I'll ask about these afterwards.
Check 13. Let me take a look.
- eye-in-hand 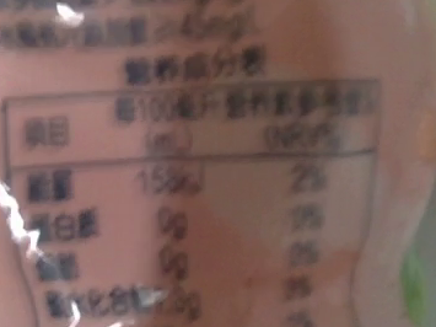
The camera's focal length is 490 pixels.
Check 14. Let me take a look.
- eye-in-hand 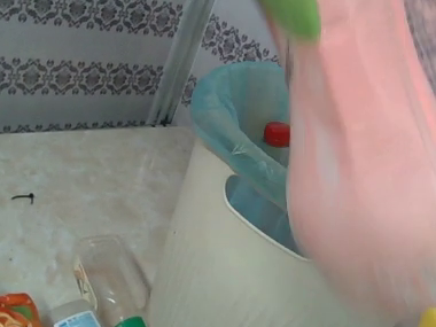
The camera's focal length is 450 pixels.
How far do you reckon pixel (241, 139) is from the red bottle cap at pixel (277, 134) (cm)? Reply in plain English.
roughly 17.8 cm

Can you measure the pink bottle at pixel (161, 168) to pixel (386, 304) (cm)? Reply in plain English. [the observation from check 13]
My estimate is 3.5 cm.

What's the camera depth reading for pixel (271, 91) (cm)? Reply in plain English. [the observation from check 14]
Close to 49.8 cm.

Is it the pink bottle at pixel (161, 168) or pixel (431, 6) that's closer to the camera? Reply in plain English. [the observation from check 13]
Pretty sure it's the pink bottle at pixel (161, 168).

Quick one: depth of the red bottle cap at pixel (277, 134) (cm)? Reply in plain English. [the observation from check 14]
That's 49.7 cm.

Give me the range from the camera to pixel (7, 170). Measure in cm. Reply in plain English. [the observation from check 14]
Maybe 65.3 cm.

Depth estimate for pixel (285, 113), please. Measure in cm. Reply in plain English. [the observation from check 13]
That's 5.1 cm.

